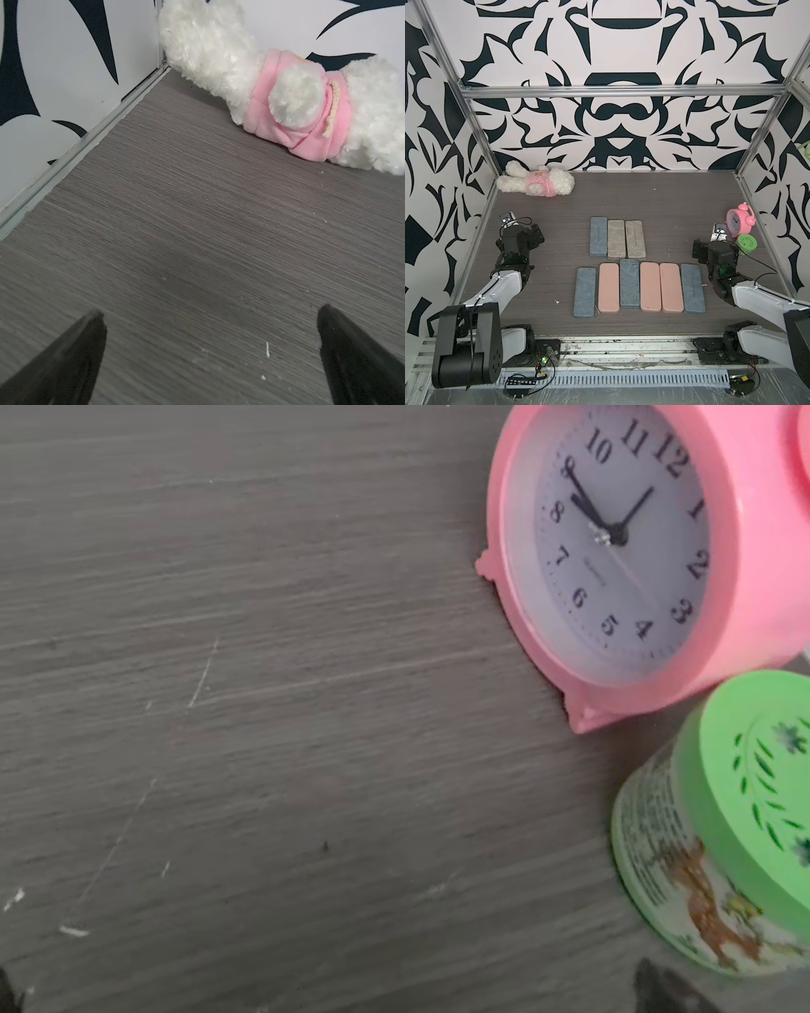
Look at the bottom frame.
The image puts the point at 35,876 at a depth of 16.6cm.
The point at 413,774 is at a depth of 20.5cm.
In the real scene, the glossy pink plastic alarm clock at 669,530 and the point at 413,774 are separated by 10.3cm, point to point.
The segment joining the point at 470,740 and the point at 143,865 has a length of 10.7cm.
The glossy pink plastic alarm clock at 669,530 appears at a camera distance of 19.0cm.
